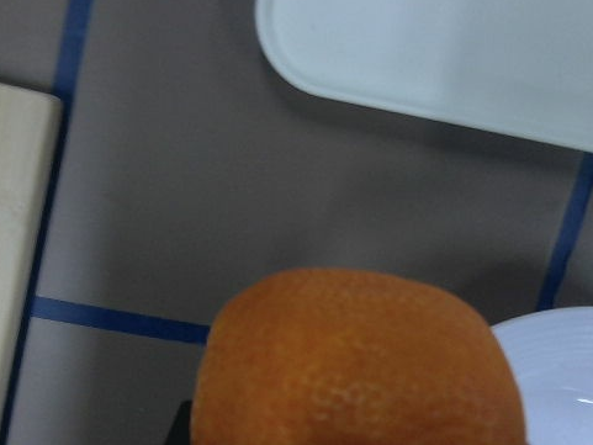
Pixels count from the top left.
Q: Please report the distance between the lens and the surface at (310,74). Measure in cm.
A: Around 24.3 cm.
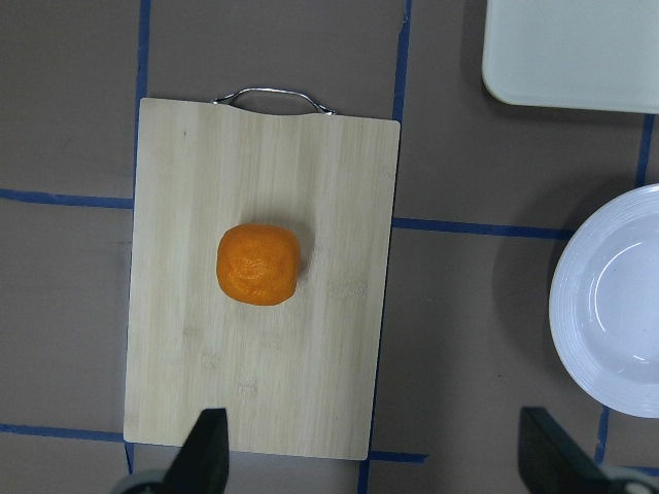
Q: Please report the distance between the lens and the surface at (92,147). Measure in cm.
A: Around 45.5 cm.
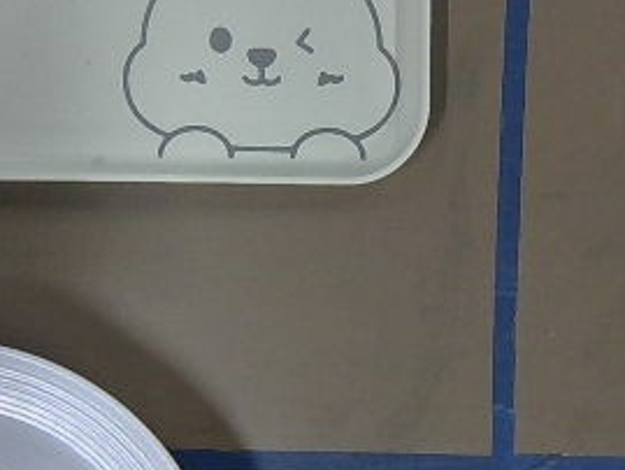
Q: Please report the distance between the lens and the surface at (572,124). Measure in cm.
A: Around 45.7 cm.
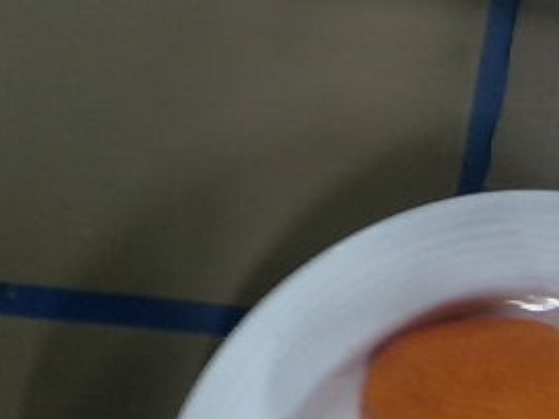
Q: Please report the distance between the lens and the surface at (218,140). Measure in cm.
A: Around 31.0 cm.
